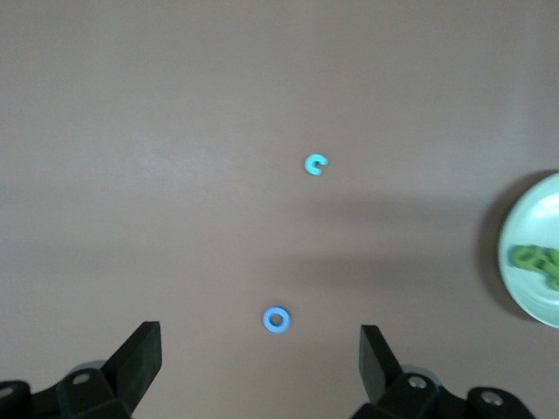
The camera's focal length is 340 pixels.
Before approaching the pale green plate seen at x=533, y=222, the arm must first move 0.32 m to the right and 0.03 m up.
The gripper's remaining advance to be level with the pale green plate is 0.26 m.
